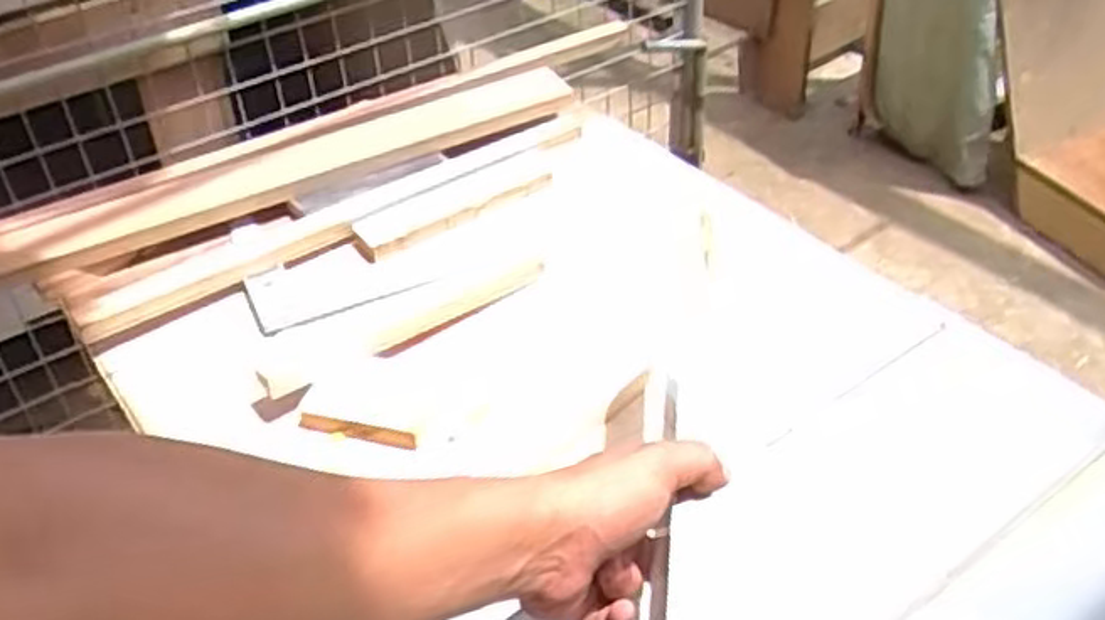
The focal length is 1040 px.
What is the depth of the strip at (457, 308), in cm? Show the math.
Endpoints: (370, 348), (542, 262)
Physical size ≈ 16.1 cm
Size in the image = √((542 − 370)² + (348 − 262)²) = 192 px
Depth = focal length × physical size / size in the image = 1040 × 16.1 / 192 = 87.2 cm
